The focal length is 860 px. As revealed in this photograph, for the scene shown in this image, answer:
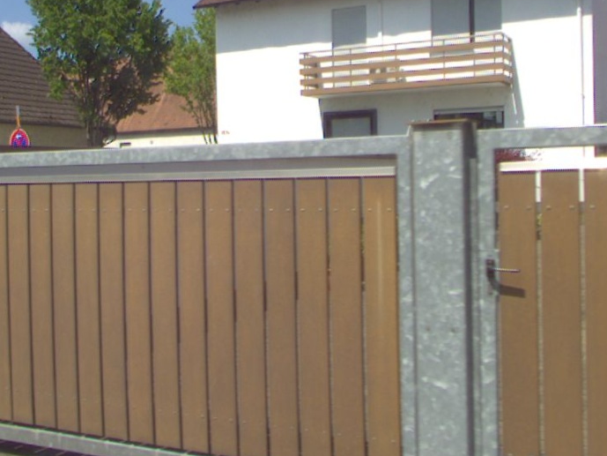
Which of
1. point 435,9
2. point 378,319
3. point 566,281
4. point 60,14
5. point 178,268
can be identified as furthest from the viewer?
point 60,14

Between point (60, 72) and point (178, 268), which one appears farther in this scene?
point (60, 72)

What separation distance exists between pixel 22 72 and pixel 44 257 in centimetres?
3369

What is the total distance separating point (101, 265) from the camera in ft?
14.0

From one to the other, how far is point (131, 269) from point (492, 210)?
1.74 metres

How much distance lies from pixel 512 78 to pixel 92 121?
707 inches

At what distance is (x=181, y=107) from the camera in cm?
5170

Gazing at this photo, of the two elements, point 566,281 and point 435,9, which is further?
point 435,9

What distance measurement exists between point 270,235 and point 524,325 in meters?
1.12

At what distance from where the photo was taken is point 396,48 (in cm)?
2298

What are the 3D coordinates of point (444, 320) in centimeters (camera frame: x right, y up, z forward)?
(55, -35, 352)

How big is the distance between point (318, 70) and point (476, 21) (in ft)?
13.4

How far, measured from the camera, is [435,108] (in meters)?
22.8

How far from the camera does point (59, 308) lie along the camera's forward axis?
4370 millimetres

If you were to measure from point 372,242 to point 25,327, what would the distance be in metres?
1.99

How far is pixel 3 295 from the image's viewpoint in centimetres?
459

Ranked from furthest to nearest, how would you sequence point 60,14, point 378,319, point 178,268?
1. point 60,14
2. point 178,268
3. point 378,319

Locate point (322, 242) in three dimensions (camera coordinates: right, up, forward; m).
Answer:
(0.08, -0.06, 3.81)

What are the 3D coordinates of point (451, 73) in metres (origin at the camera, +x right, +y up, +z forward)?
(3.51, 3.57, 21.27)

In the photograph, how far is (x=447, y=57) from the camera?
22.5 m

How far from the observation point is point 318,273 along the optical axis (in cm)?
381

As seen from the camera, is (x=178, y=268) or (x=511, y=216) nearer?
(x=511, y=216)

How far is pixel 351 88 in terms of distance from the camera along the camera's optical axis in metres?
22.2
